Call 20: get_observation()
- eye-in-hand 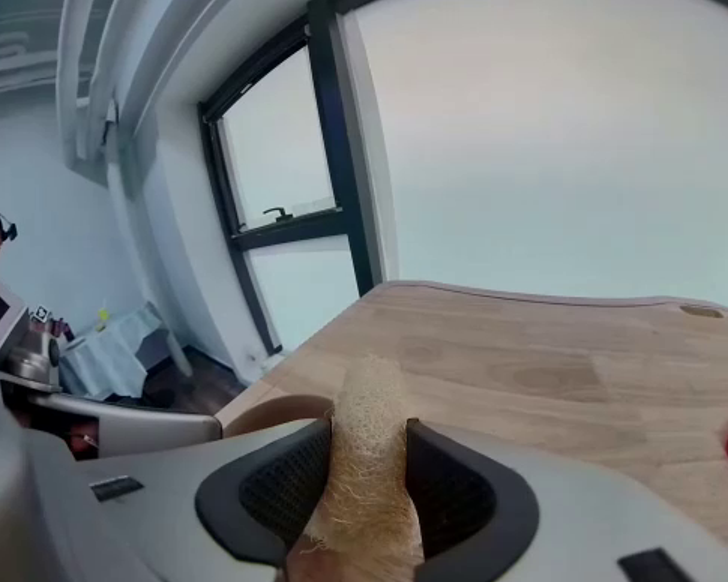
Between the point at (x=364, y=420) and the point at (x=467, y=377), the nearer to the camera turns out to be the point at (x=364, y=420).
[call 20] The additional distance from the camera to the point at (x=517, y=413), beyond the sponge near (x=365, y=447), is 6.3 centimetres.
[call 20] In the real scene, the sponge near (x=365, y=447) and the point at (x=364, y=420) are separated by 1.3 centimetres, point to point.
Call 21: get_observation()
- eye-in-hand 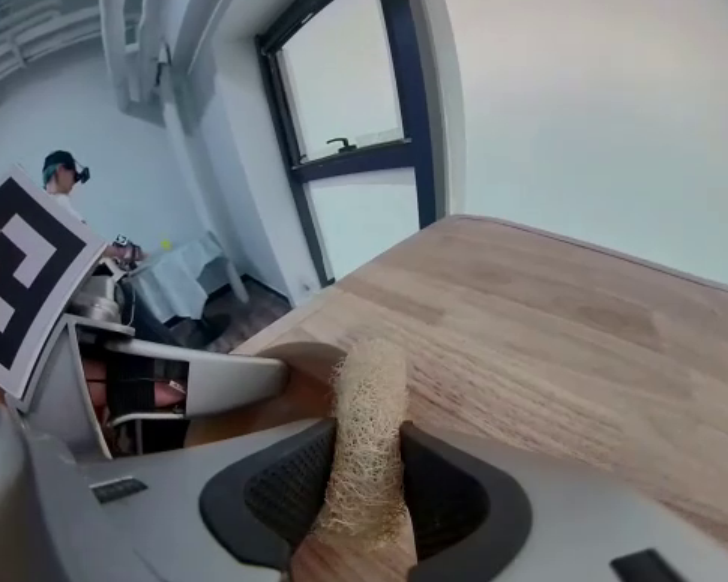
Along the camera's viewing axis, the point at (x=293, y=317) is 25.7 centimetres out.
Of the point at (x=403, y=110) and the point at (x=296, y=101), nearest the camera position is the point at (x=403, y=110).
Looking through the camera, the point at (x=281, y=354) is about 13.8 centimetres away.
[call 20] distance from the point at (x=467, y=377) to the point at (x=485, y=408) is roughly 4.3 centimetres
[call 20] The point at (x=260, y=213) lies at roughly 113.6 centimetres from the camera.
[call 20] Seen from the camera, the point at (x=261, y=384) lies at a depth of 25.0 centimetres.
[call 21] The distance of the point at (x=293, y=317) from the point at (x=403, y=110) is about 74.9 centimetres.
